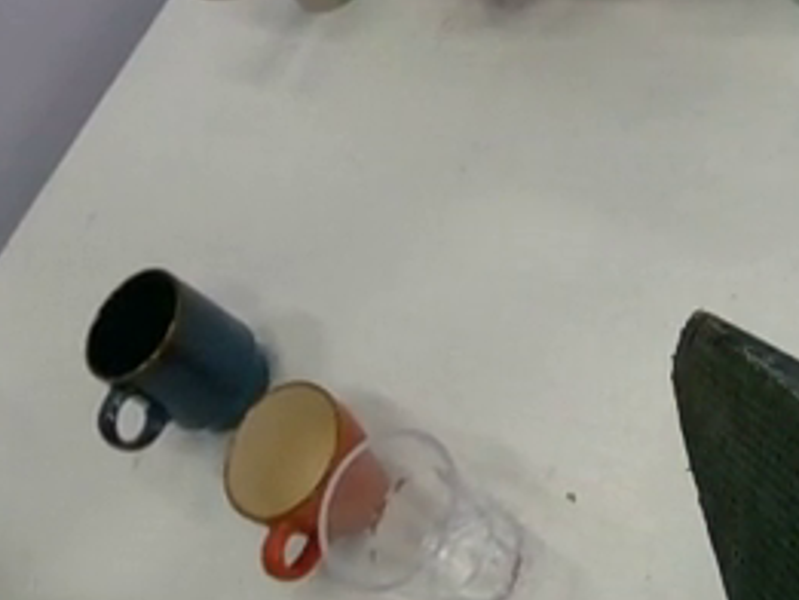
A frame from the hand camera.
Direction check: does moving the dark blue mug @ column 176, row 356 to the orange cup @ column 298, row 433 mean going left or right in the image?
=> Right
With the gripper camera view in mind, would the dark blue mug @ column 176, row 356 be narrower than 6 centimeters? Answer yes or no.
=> No
